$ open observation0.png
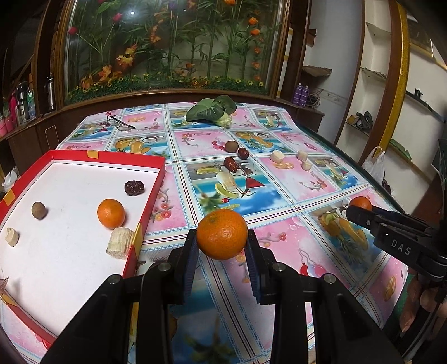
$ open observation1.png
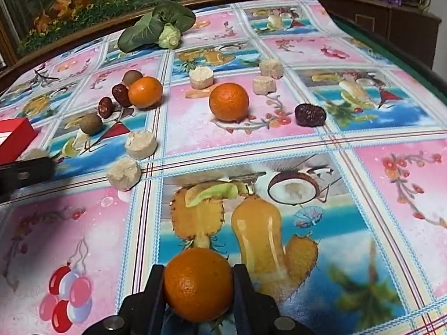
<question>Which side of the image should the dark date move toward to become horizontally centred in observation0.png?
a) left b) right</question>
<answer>b</answer>
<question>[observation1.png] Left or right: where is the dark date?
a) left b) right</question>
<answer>b</answer>
